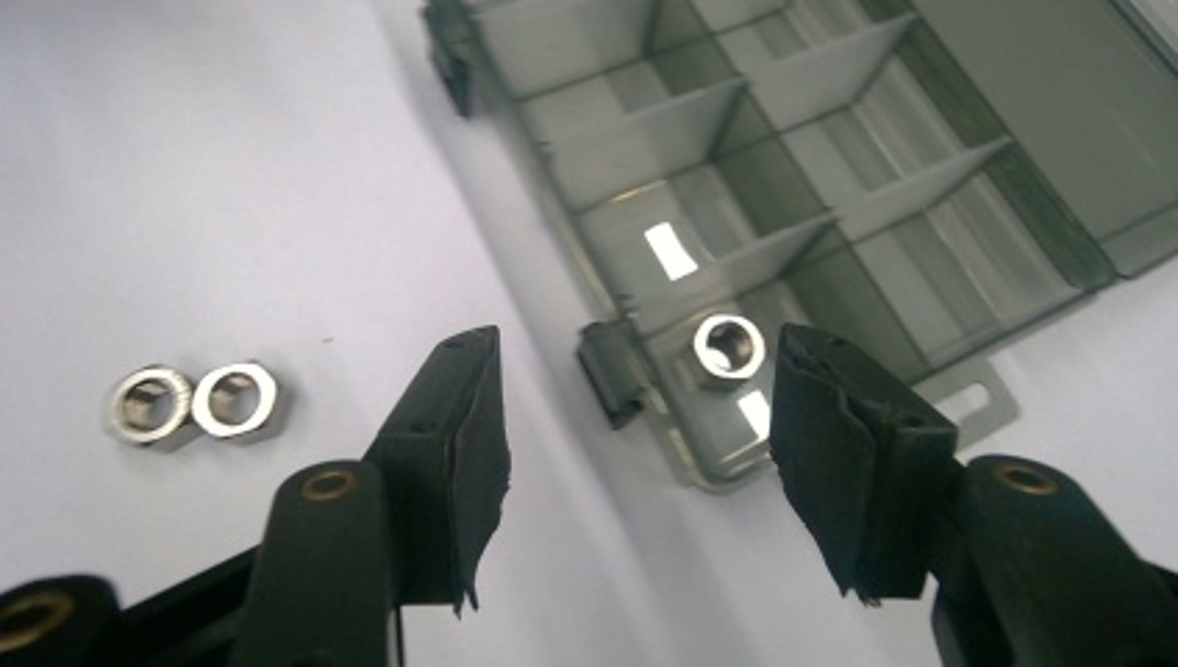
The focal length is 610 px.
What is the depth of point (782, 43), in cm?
23.0
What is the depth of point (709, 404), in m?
0.18
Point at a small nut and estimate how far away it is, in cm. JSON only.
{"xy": [240, 398], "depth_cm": 17.5}
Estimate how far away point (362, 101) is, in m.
0.21
